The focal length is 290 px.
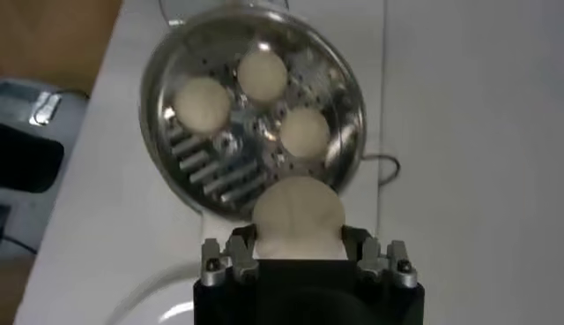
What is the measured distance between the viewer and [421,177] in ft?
2.188

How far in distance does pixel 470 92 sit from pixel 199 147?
2.408 feet

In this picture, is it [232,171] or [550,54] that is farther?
[550,54]

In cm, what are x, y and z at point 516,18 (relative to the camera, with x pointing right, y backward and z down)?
(71.9, -88.9, -45.1)

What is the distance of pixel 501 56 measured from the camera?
83.3cm

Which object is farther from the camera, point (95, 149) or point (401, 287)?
point (95, 149)

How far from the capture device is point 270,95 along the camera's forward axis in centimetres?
43.4

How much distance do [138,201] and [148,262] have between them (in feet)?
0.345

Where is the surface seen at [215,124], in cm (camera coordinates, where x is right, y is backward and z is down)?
(-9.7, -40.3, -5.4)

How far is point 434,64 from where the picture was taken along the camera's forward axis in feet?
2.478

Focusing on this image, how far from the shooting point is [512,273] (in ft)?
2.213

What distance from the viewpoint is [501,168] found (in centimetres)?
73.9

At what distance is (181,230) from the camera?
507 mm

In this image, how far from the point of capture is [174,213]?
0.512 meters

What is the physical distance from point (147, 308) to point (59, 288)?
136mm

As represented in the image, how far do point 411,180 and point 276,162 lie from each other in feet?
1.235

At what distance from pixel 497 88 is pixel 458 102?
0.157 m

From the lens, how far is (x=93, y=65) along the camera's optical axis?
1.252m

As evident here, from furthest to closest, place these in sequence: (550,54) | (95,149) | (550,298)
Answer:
(550,54)
(550,298)
(95,149)

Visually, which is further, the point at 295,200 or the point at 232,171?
the point at 232,171

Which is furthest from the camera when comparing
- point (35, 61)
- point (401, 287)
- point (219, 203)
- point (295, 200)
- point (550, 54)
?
point (35, 61)

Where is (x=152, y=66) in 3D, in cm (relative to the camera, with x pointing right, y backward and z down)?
(-16.3, -35.4, -11.9)

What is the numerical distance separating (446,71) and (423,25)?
14.1 cm
